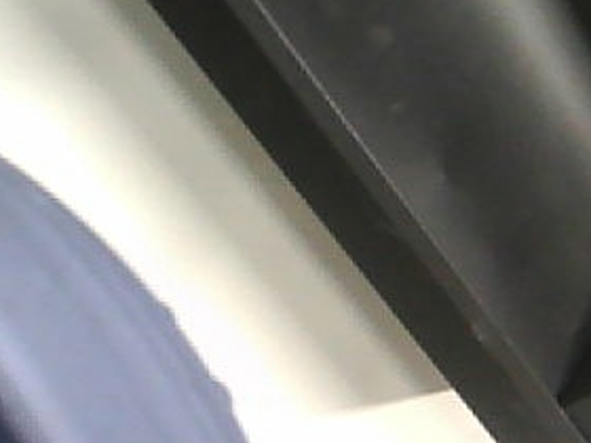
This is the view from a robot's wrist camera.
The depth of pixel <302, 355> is 41.2 centimeters.
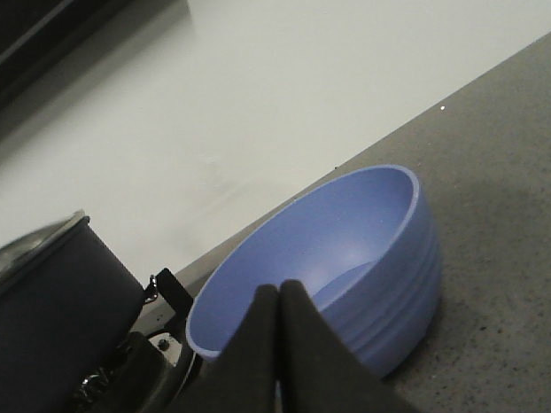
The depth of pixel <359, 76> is 55.8 centimeters.
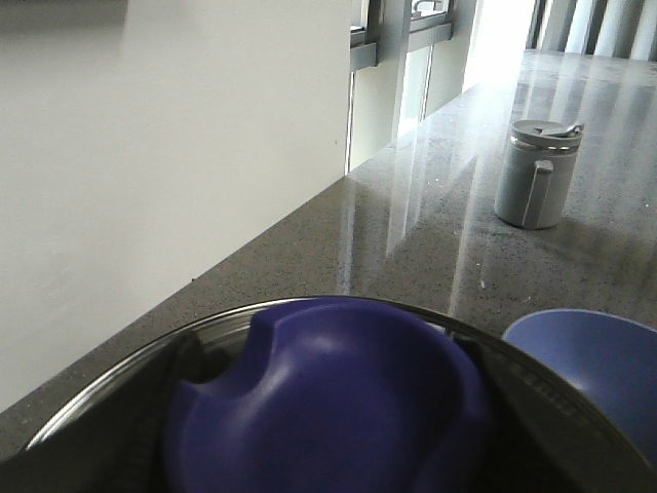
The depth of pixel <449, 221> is 67.1 centimeters.
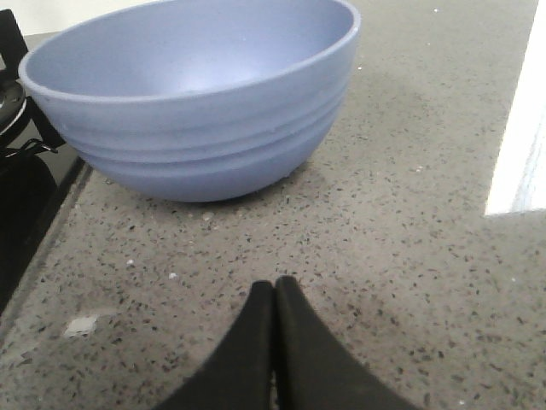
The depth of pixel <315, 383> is 6.8 centimeters.
